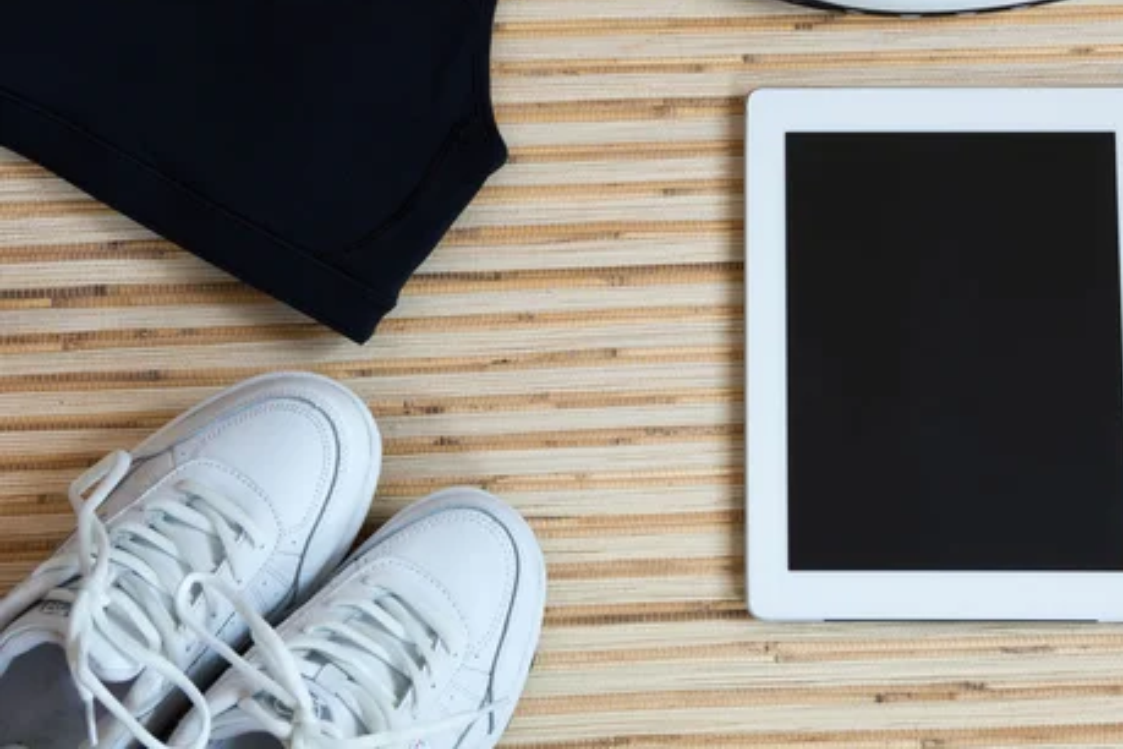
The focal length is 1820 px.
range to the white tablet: 0.832 meters.
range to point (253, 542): 0.806 meters.
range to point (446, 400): 0.846 meters.
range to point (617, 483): 0.843 meters.
